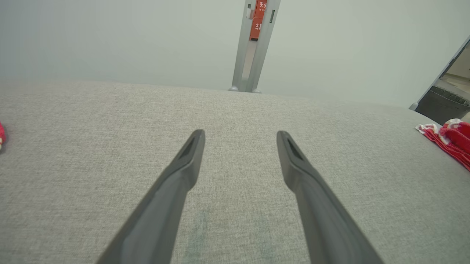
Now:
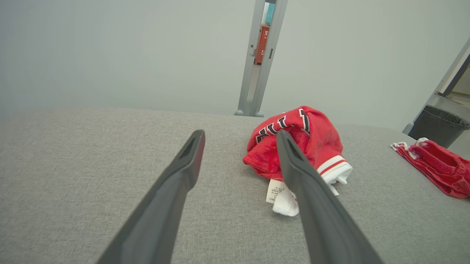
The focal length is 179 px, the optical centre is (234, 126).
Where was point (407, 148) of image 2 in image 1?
[436, 131]
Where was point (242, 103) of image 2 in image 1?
[237, 79]
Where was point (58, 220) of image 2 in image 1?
out of view
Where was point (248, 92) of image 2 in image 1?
[244, 65]
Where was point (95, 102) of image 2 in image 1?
[59, 78]
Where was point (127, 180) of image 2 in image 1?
[60, 187]
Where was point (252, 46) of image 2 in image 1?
[249, 7]
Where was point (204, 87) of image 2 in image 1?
[192, 58]
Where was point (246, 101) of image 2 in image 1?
[241, 78]
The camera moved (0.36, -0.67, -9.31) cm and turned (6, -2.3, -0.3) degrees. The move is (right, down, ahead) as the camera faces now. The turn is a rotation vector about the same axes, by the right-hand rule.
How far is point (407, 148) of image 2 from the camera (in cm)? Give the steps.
In image 1: (436, 131)
Lens distortion: too large to triangulate
Estimated depth: about 40.4 cm
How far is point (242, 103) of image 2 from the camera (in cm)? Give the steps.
In image 1: (237, 79)
Lens distortion: small
With the camera's turn undone = (237, 79) rotated by (-6, 2.3, 0.3) degrees = (244, 99)
Shift in y = 99 - 103 = -4 px, too small to triangulate
Estimated depth: about 75.5 cm
